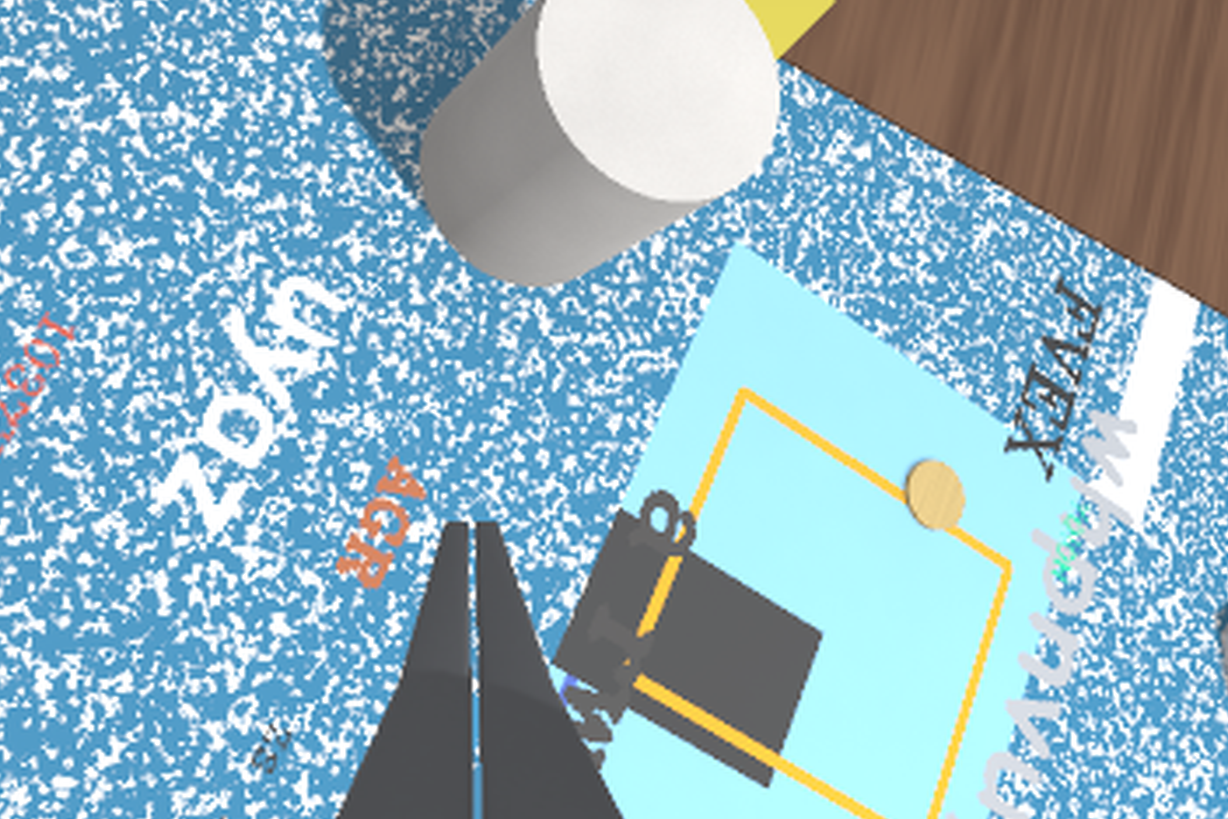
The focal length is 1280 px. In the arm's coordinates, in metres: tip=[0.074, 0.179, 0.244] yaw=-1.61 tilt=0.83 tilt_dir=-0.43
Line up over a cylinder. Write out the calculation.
Cylinder: at (600, 117)
Where the gripper would land if it went straight down: (201, 607)
Error right in the picture ≈ 0.064 m
Error up in the picture ≈ 0.094 m
Picture right, in the arm's axes = (cos(yaw), sin(yaw)) = (cos(-1.61), sin(-1.61)) = (-0.039, -0.999)
Picture up, in the arm's axes = (-sin(yaw), cos(yaw)) = (0.999, -0.039)
Move = error right * picture right + error up * picture up = 0.064 * (-0.039, -0.999) + 0.094 * (0.999, -0.039) = (0.091, -0.068) m
New position = tip + move = (0.074, 0.179) + (0.091, -0.068) = (0.165, 0.111) m
Distance to move = sqrt(0.091^2 + (-0.068)^2) = 0.114 m
Lined up before the move (within 0.02 m)? 0.114 >= 0.02, so no
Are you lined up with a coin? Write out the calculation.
Coin: at (935, 495)
Where the gripper would land if it went straight down: (201, 607)
Error right in the picture ≈ 0.199 m
Error up in the picture ≈ 0.027 m
Picture right, in the arm's axes = (cos(yaw), sin(yaw)) = (cos(-1.61), sin(-1.61)) = (-0.039, -0.999)
Picture up, in the arm's axes = (-sin(yaw), cos(yaw)) = (0.999, -0.039)
Move = error right * picture right + error up * picture up = 0.199 * (-0.039, -0.999) + 0.027 * (0.999, -0.039) = (0.019, -0.200) m
New position = tip + move = (0.074, 0.179) + (0.019, -0.200) = (0.093, -0.021) m
Distance to move = sqrt(0.019^2 + (-0.200)^2) = 0.201 m
Lined up (within 0.02 m)? 0.201 >= 0.02, so no
